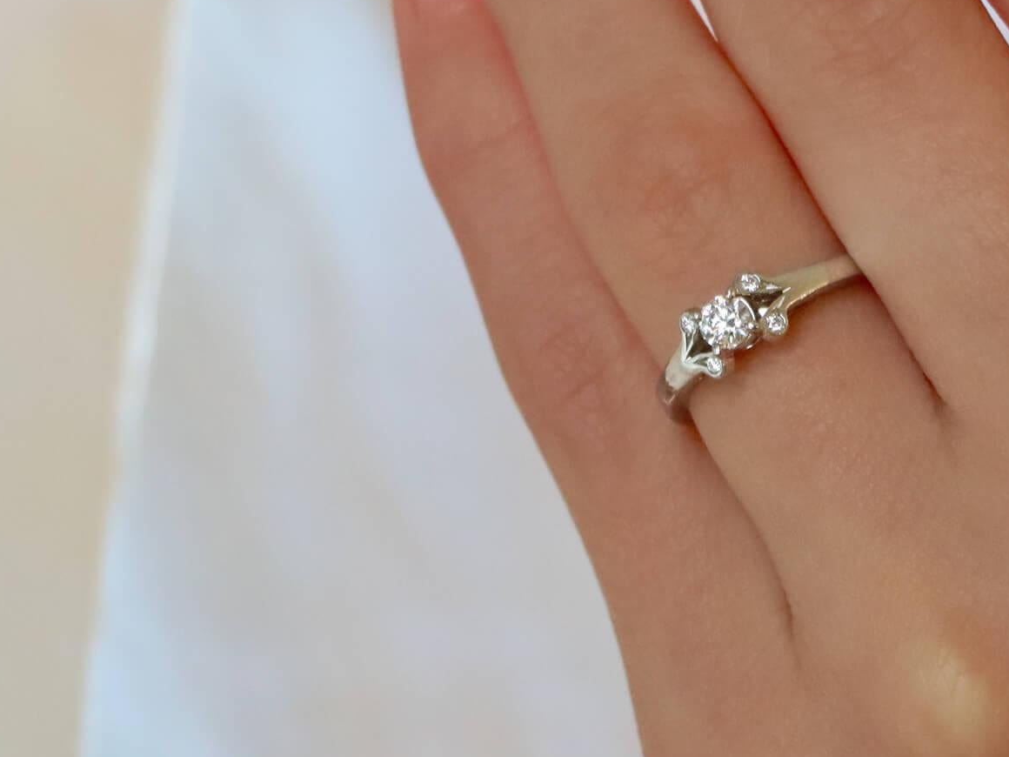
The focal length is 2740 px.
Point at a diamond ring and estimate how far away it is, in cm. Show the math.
Location: (742, 324)
Opposite edges: (657, 386), (851, 257)
Apparent size = √((851 − 657)² + (386 − 257)²) = 233 px
Physical size ≈ 1.8 cm
Distance = focal length × physical size / apparent size = 2740 × 1.8 / 233 = 21.2 cm
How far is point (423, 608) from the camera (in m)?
0.26
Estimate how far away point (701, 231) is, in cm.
22.2
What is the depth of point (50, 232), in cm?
25.3
